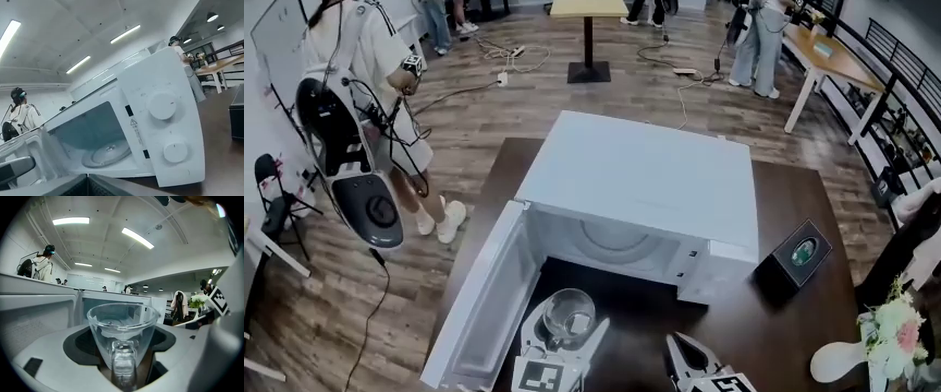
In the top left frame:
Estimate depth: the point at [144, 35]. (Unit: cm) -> 504.8 cm
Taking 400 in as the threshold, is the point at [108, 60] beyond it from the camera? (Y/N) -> N
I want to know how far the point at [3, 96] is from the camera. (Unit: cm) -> 216.0 cm
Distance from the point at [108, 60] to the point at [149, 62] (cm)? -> 551.5 cm
